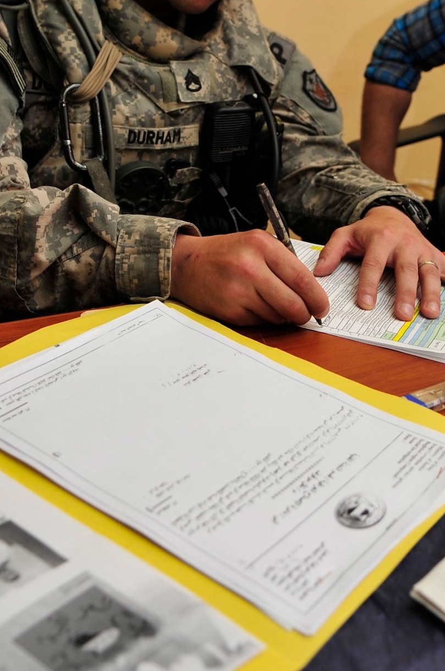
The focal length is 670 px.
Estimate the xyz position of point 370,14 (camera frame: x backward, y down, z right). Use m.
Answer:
(-2.00, -1.00, 0.46)

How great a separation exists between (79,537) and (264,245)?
14.4 inches

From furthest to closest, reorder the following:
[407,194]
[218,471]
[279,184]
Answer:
[279,184] → [407,194] → [218,471]

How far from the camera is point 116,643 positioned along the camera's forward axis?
1.13 ft

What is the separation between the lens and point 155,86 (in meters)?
0.98

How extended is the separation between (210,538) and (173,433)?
108mm

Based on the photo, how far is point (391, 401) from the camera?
0.56 m

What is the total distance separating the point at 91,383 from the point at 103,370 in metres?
0.02

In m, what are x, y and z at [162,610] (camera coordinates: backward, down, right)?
(-0.36, 0.14, -0.03)

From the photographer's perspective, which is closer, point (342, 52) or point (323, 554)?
point (323, 554)

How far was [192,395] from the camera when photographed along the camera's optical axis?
55 centimetres

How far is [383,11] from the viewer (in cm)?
202

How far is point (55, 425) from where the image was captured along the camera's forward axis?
50 centimetres

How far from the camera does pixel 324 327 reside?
697mm

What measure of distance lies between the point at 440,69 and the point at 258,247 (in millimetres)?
1892

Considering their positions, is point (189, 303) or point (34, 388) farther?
point (189, 303)

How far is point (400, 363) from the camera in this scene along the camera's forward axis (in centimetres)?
65

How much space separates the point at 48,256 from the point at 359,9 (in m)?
1.66

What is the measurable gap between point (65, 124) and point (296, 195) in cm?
43

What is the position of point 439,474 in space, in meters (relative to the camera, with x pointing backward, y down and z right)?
(-0.47, 0.10, 0.15)

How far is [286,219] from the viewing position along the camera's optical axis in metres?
1.19

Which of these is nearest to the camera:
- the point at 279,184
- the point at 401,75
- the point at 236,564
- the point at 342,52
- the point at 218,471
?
the point at 236,564

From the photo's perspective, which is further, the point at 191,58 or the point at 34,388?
the point at 191,58
